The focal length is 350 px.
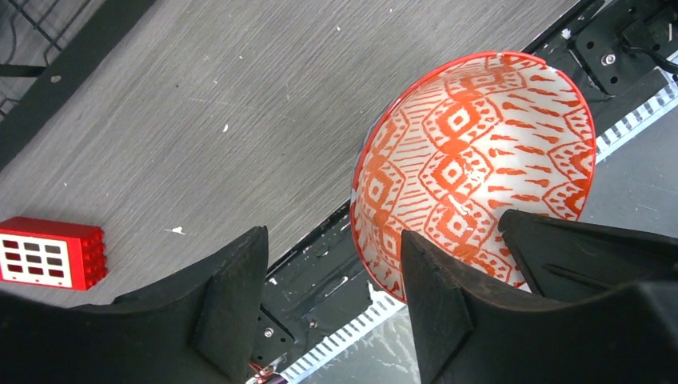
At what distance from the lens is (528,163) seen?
178 mm

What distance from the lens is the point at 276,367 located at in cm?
42.8

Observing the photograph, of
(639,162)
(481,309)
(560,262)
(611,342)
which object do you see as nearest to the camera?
(611,342)

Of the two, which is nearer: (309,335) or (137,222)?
(137,222)

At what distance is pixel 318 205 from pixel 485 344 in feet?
1.015

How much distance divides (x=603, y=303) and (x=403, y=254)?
9.8 centimetres

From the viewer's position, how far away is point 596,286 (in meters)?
0.141

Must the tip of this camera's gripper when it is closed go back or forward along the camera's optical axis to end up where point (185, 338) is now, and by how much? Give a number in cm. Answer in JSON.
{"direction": "back", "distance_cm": 8.3}

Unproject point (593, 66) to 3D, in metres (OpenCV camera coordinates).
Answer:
(0.231, -0.116, 0.310)

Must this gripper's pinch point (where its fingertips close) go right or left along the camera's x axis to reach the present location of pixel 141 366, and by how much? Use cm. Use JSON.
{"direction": "left", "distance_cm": 3.0}

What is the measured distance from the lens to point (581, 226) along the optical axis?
152mm

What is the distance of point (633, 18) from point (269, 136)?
1.127ft

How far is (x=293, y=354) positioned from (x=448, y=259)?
1.222 feet

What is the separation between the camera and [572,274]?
14.9 centimetres

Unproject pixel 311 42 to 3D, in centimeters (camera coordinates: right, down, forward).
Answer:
(-2.5, -14.1, 31.9)

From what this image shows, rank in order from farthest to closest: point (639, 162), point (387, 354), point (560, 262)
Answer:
point (387, 354) > point (639, 162) > point (560, 262)

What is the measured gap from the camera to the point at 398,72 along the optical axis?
324 millimetres

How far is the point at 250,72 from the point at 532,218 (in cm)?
27.1

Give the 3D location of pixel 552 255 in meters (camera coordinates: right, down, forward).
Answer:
(0.100, 0.029, 0.161)

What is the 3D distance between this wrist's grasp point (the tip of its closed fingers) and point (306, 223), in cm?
22.6

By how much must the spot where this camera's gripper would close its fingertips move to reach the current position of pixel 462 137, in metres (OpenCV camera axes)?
(0.068, -0.048, 0.032)

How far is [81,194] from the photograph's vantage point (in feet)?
1.217

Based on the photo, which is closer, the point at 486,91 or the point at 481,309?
the point at 481,309

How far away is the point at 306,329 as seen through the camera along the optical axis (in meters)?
0.410

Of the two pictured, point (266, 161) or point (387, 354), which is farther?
point (387, 354)

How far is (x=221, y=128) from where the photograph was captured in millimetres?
345

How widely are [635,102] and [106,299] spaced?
604mm
